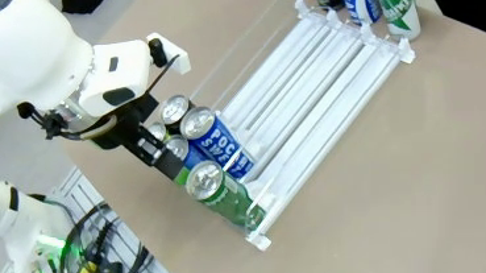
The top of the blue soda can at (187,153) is 0.152 meters above the table.
